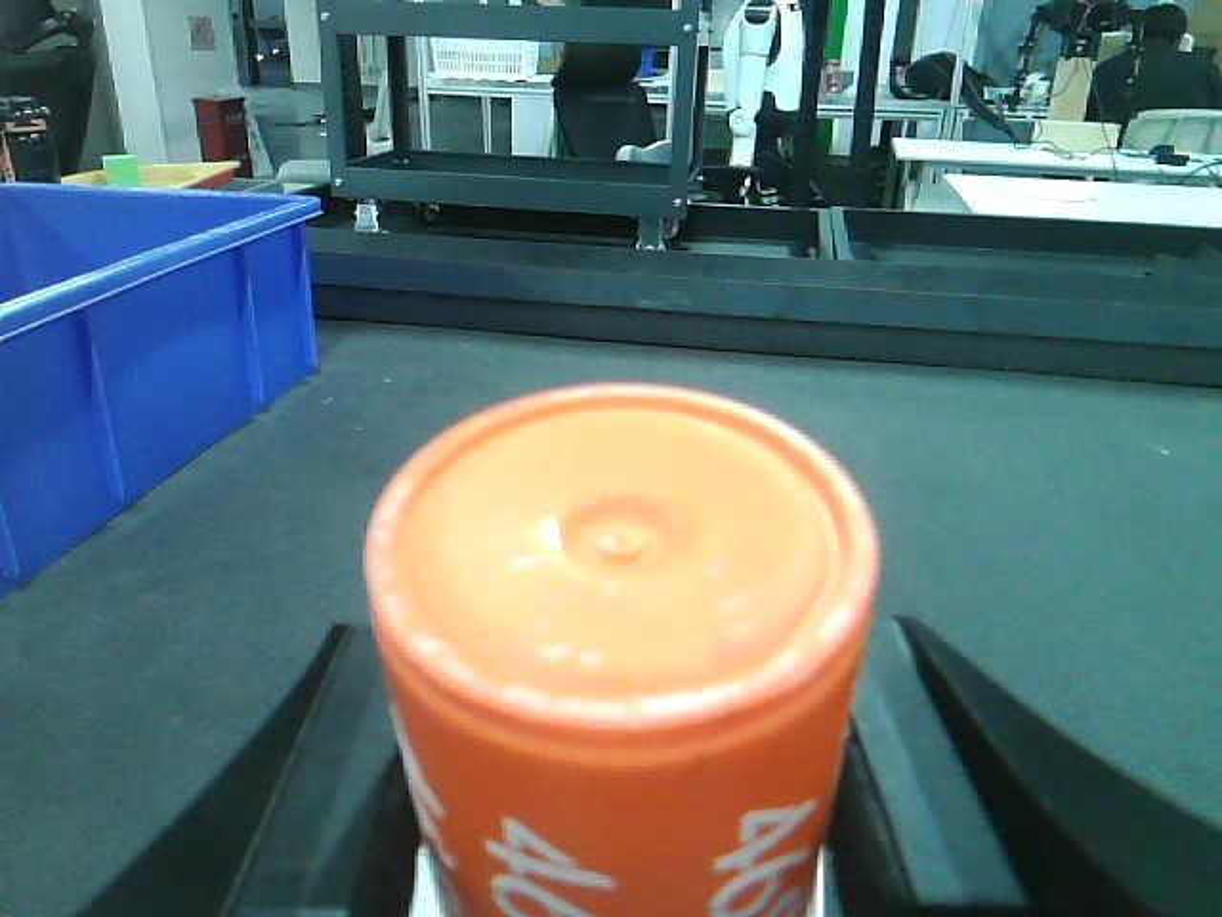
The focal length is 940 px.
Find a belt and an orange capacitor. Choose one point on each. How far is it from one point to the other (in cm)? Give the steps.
Belt: pixel (1070, 497), depth ≈ 73.1 cm
Orange capacitor: pixel (621, 612), depth ≈ 8.2 cm
Gap across the image ≈ 35.3 cm
Depth gap = 73.1 - 8.2 = 64.9 cm
Straight-line distance = sqrt(gap across the image^2 + depth gap^2) = sqrt(35.3^2 + 64.9^2) = 73.9 cm
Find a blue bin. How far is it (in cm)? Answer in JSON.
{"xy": [115, 325], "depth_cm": 64.6}
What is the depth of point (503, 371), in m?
0.965
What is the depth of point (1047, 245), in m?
1.807
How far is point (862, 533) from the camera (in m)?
0.089
